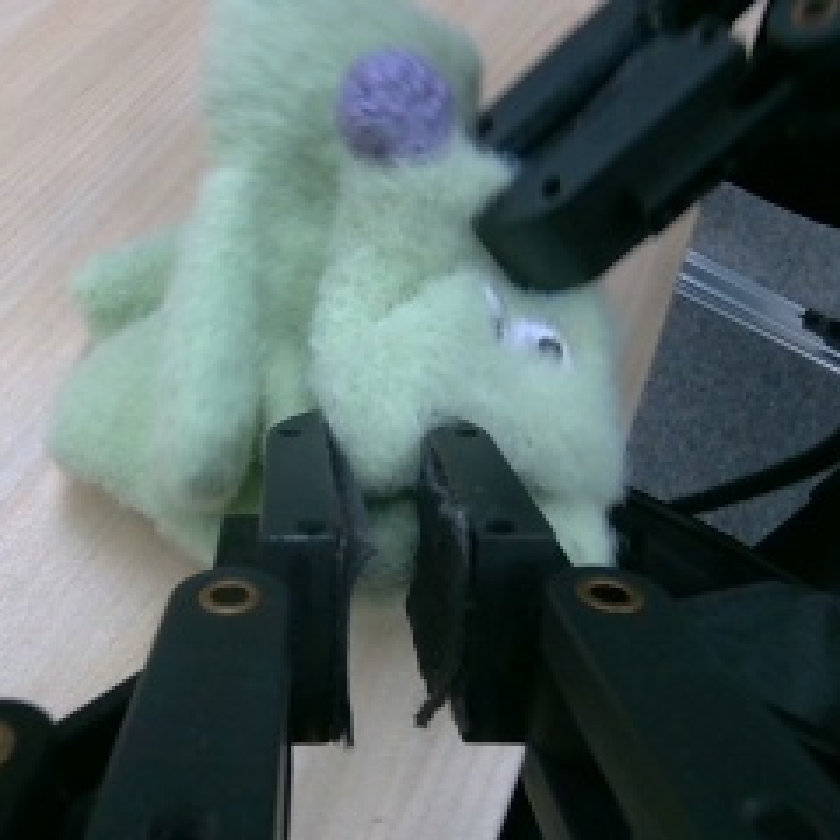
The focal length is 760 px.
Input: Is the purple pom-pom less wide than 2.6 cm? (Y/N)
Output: Y.
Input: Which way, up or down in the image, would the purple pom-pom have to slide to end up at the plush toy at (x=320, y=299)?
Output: Down.
